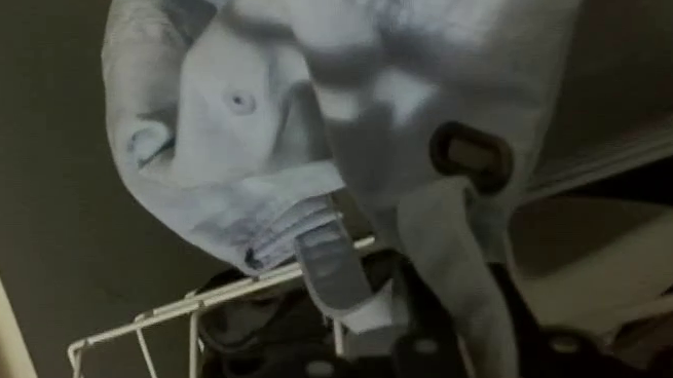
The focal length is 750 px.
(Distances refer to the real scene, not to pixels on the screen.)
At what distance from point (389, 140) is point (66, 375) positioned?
0.18 m

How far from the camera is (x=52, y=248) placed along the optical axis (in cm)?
30.2

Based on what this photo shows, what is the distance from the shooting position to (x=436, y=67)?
0.601ft

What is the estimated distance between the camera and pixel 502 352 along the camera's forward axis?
13.5 centimetres

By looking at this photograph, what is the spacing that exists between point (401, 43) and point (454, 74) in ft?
0.05

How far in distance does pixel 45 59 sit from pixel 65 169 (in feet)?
0.17

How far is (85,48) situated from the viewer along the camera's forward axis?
365 millimetres

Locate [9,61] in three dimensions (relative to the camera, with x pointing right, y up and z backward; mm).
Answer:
(-137, 54, -315)

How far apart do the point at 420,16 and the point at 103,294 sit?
200mm

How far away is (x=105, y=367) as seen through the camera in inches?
11.77

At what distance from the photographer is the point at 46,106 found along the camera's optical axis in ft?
1.07

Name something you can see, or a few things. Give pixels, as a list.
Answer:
- light blue cap [362,54]
- dark metal eyelet [472,158]

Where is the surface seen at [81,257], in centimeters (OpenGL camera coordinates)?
(-10.8, -2.9, -31.4)

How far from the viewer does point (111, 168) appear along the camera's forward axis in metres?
0.35

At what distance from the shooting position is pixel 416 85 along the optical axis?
18.4 cm

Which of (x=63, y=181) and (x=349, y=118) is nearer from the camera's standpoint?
(x=349, y=118)

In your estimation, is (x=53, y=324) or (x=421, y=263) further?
(x=53, y=324)

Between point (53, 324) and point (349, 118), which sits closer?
point (349, 118)
